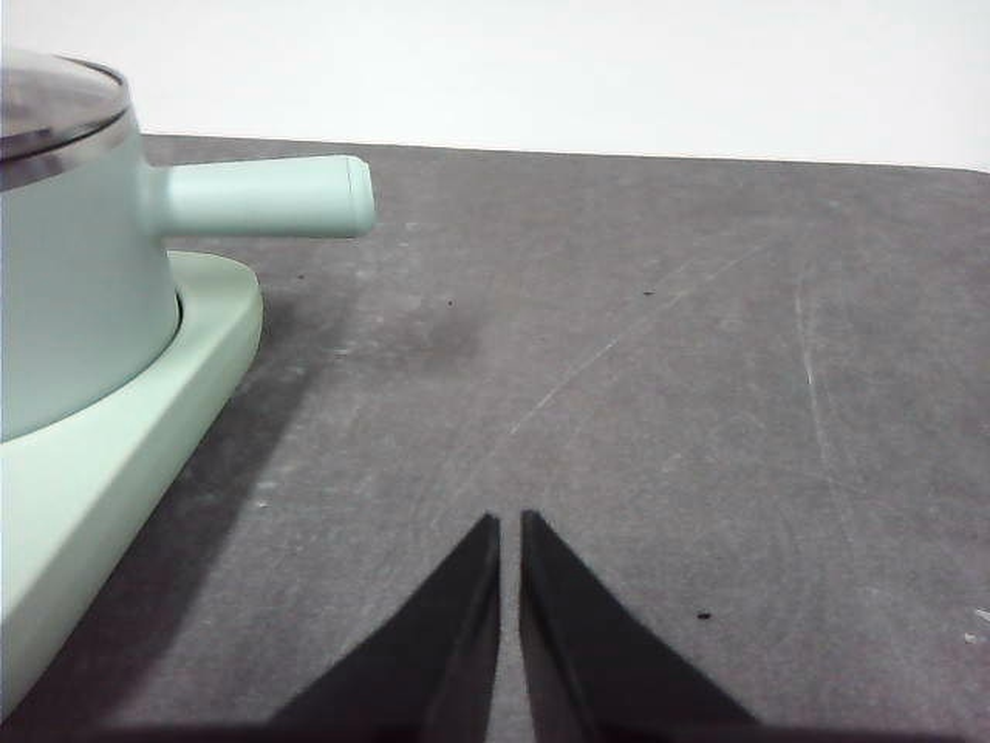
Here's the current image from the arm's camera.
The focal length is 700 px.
Measure how far the stubby side handle @ (265, 198) and the small steamer @ (71, 265) are from each other.

about 6.9 cm

Depth-wise, which is further back, the stubby side handle or the small steamer?

the stubby side handle

Teleop here, how wide is the stubby side handle so I can set the jaws?

about 2.8 cm

